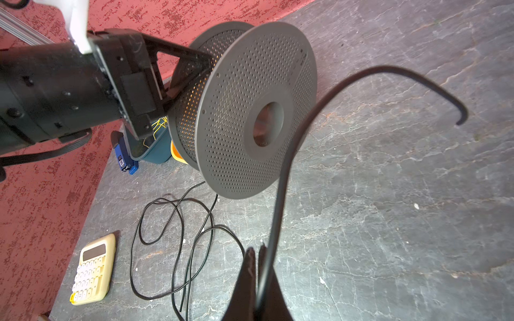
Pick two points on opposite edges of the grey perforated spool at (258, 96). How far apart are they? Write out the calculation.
True size ~ 17.8 cm
Edges: (212, 188), (294, 26)
Size in the image = sqrt((294 - 212)**2 + (188 - 26)**2) = 182 px
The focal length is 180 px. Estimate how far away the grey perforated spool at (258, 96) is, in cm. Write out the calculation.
Depth = focal length * true size / size in the image = 180 * 17.8 / 182 = 17.6 cm
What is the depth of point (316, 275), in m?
0.23
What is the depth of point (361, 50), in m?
0.31
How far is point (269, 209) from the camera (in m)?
0.29
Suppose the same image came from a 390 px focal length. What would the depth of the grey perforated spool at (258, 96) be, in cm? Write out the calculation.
Depth = focal length * true size / size in the image = 390 * 17.8 / 182 = 38.1 cm
